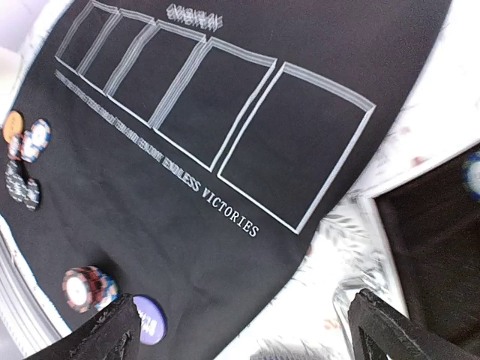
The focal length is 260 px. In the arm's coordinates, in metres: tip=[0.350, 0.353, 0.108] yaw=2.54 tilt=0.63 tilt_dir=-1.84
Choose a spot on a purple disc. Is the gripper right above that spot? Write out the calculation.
Purple disc: at (154, 324)
Where the gripper would land: (269, 270)
Gap right in the image ≈ -0.102 m
Gap up in the image ≈ -0.058 m
Image right, in the arm's axes = (cos(yaw), sin(yaw)) = (cos(2.54), sin(2.54)) = (-0.824, 0.566)
Image up, in the arm's axes = (-sin(yaw), cos(yaw)) = (-0.566, -0.824)
Move = gap right × image right + gap up × image up = -0.102 × (-0.824, 0.566) + (-0.058) × (-0.566, -0.824) = (0.117, -0.010) m
Goal = tip + move = (0.350, 0.353) + (0.117, -0.010) = (0.467, 0.343) m
Distance to move = √(0.117² + (-0.010)²) = 0.117 m
Lined up (within 0.02 m)? 0.117 ≥ 0.02, so no
